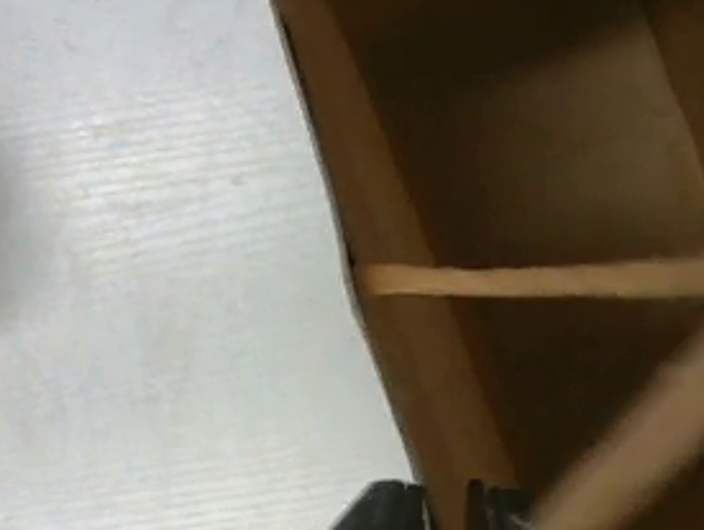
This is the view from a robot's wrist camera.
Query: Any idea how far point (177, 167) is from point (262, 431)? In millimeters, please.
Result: 109 mm.
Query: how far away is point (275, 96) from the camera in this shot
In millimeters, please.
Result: 400 mm.
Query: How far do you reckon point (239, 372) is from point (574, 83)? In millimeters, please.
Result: 172 mm.
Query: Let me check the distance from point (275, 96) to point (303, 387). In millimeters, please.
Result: 115 mm.
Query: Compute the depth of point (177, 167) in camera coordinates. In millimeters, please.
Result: 403 mm.
